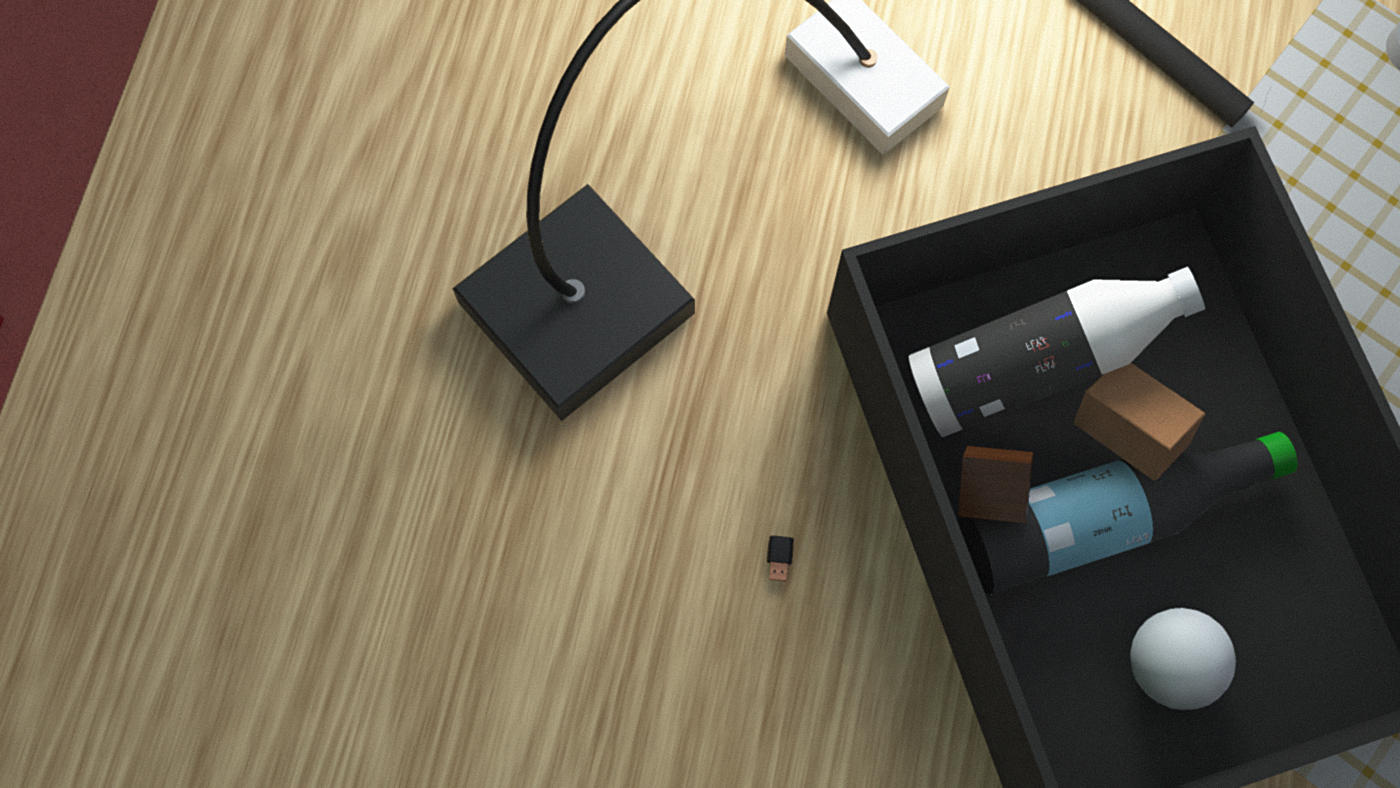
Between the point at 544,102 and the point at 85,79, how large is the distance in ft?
3.74

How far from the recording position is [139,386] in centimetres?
110.7

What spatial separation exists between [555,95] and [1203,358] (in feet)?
1.68

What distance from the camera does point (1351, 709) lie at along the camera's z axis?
1.04 metres

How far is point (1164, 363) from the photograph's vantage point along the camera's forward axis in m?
1.11

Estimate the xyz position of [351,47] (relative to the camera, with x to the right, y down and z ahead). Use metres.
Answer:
(-0.273, -0.271, 1.192)

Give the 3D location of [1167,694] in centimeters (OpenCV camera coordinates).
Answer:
(30.5, 19.6, 99.4)

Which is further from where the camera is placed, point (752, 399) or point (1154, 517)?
point (752, 399)

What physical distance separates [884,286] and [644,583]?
27.1 cm

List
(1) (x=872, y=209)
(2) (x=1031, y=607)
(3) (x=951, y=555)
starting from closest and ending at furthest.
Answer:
(3) (x=951, y=555), (2) (x=1031, y=607), (1) (x=872, y=209)

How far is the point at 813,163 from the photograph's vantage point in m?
1.16

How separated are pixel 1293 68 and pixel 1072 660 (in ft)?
1.66

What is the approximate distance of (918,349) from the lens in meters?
1.12

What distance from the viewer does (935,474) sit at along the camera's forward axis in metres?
0.97

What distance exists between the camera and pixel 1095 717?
3.400 ft

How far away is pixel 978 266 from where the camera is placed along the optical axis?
1114 mm

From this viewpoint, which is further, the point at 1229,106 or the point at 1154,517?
the point at 1229,106

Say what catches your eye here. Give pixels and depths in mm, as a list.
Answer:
- plug (779, 556): 1062 mm
- box (1138, 419): 1005 mm
